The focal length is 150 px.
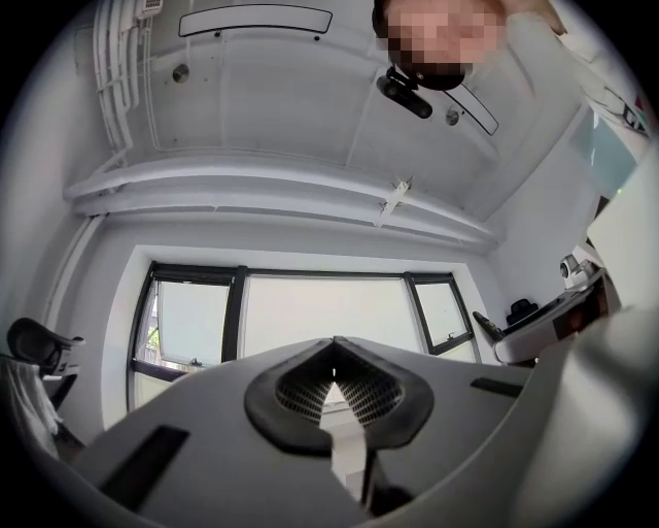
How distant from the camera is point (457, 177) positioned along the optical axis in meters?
1.97

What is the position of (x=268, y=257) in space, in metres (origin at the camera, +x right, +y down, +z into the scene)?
(-0.443, -0.052, 1.073)

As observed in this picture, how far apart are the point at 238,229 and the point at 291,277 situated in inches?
22.40

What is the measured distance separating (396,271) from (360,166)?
4.631ft

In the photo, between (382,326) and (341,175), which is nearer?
(341,175)

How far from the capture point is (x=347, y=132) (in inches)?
57.23

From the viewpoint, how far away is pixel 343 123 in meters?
1.37

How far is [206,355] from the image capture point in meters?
0.89

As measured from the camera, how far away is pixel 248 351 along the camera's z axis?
36.69 inches

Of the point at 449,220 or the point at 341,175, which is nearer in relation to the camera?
the point at 341,175

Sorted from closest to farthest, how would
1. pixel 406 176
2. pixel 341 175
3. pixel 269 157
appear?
1. pixel 341 175
2. pixel 269 157
3. pixel 406 176

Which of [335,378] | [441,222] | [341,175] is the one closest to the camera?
[335,378]

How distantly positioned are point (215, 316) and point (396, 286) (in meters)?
1.68

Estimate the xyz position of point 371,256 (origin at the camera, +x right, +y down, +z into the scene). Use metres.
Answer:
(0.333, -0.067, 1.229)

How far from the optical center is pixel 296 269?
4.194ft

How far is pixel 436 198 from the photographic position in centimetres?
218.4

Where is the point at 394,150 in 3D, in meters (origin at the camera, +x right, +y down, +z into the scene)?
(0.829, -1.465, 1.639)

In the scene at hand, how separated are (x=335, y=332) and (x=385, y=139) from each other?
2176 millimetres

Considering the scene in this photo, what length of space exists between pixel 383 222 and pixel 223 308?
55.40 inches

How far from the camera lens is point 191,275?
3.282 feet

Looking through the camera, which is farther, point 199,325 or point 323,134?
point 323,134

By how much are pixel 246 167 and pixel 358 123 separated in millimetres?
1455

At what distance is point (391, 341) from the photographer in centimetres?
123.1
